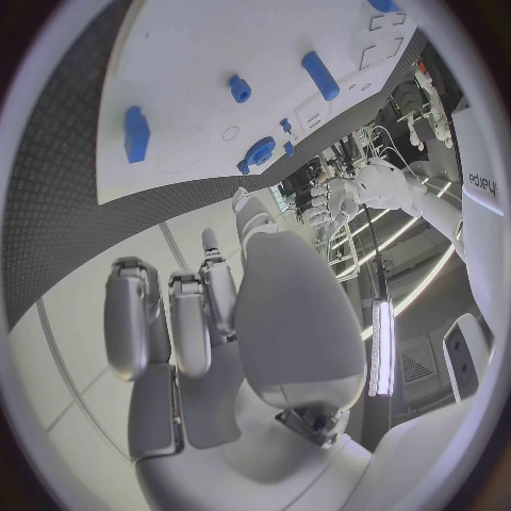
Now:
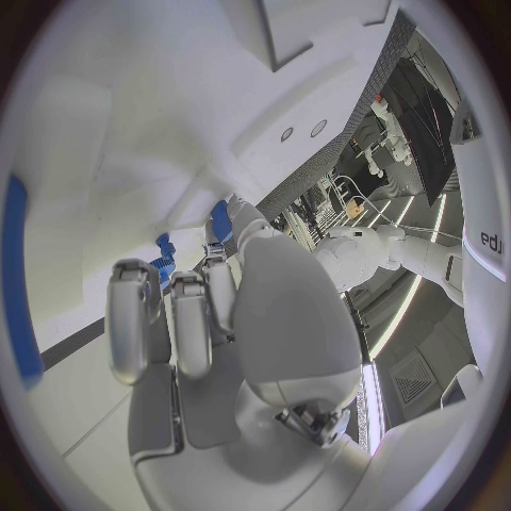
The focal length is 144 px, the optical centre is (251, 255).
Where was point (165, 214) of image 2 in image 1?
[295, 105]
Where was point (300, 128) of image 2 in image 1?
[356, 85]
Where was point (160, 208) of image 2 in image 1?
[297, 100]
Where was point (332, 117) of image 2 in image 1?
[373, 82]
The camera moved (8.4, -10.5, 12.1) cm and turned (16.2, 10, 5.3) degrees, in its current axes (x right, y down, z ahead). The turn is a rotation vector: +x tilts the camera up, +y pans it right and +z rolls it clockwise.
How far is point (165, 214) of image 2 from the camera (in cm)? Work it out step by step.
Same point in image 1: (295, 105)
Lens distortion: too large to triangulate
Depth ≈ 9.7 cm
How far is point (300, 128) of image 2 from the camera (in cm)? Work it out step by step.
Same point in image 1: (356, 85)
Lens distortion: too large to triangulate
Depth ≈ 10.8 cm
